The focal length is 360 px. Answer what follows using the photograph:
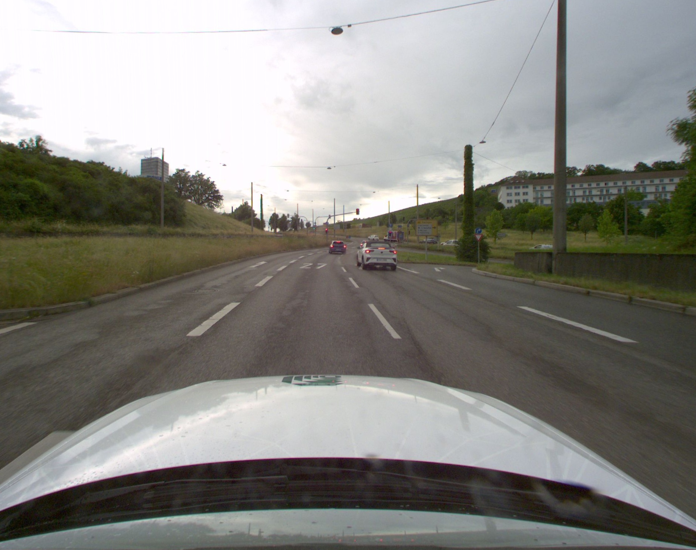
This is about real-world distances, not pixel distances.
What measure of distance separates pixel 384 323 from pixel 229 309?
3.41m

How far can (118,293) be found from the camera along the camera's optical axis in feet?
29.2

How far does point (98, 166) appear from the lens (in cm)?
4734

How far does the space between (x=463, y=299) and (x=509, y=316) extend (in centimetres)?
210

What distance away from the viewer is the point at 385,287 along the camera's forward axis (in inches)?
474

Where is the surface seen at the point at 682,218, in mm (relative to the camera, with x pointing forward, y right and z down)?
(12397, 10223, -1825)

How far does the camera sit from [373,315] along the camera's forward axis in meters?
7.62

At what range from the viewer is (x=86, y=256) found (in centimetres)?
1015

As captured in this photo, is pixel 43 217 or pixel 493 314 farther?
pixel 43 217

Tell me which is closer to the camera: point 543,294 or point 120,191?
point 543,294

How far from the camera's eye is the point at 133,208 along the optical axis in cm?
4032

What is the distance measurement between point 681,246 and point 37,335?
16.3 m

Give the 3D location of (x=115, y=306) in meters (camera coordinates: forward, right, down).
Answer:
(7.86, -5.39, 0.73)

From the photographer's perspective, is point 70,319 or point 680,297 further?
point 680,297

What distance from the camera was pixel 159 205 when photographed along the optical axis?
1784 inches

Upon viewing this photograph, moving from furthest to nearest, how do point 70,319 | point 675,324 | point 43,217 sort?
1. point 43,217
2. point 675,324
3. point 70,319

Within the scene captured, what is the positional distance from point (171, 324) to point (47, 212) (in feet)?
104

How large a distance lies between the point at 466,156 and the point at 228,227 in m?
45.2

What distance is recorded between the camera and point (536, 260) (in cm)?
1656

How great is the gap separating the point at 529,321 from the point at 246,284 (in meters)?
8.29

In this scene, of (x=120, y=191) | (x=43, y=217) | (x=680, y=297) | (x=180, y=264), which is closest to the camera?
(x=680, y=297)

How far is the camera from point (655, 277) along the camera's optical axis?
1119cm

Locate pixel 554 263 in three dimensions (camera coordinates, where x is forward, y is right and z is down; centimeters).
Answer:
(1565, 815, -54)
